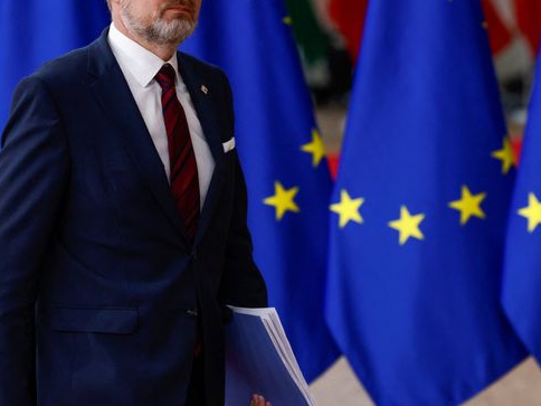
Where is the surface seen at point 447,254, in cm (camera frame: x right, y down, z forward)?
(47, 14, 750)

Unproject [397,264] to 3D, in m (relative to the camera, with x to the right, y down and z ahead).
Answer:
(0.34, 0.16, 7.56)

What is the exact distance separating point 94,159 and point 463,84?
9.33ft

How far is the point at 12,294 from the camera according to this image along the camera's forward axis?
4619 millimetres

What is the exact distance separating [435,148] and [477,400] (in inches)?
127

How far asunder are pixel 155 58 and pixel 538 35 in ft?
57.1

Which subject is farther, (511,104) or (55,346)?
(511,104)

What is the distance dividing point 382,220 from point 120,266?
113 inches

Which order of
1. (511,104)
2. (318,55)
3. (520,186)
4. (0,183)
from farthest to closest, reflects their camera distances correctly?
(511,104), (318,55), (520,186), (0,183)

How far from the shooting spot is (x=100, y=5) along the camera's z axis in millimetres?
7528

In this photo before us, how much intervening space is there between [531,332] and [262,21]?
1094 mm

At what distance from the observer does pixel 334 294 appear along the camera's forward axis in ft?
24.9

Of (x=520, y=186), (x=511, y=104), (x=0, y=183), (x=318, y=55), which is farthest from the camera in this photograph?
(x=511, y=104)

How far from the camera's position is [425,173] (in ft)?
24.5

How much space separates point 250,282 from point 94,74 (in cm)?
67

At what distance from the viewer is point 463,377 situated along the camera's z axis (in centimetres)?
752

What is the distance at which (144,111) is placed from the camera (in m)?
4.89

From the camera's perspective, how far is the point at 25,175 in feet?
15.1

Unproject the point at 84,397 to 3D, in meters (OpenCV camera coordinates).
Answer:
(-0.31, 0.33, 4.78)

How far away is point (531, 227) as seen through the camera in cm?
734

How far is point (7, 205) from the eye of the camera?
4.61 meters

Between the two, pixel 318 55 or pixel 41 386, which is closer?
pixel 41 386
